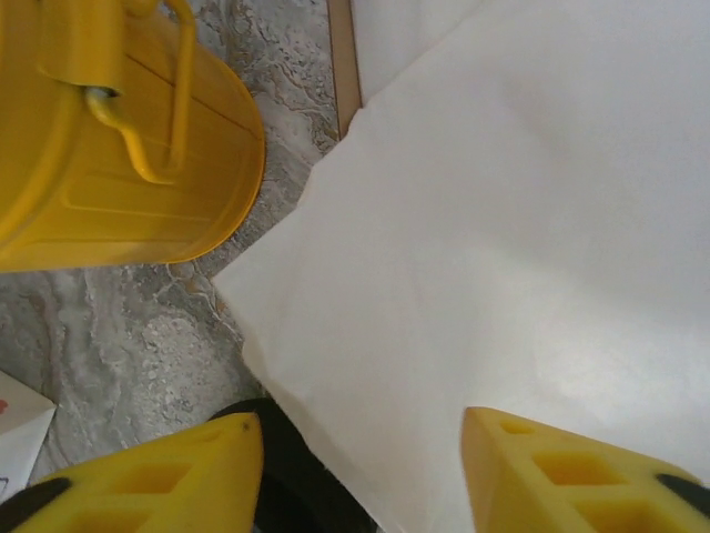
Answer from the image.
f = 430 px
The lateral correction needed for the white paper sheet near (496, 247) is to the right.
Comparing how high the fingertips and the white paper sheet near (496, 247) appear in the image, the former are lower.
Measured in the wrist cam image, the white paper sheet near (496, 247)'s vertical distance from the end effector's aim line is 1.6 centimetres up.
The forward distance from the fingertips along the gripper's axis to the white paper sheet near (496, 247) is 6.4 centimetres.
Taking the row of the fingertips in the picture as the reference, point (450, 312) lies above it.
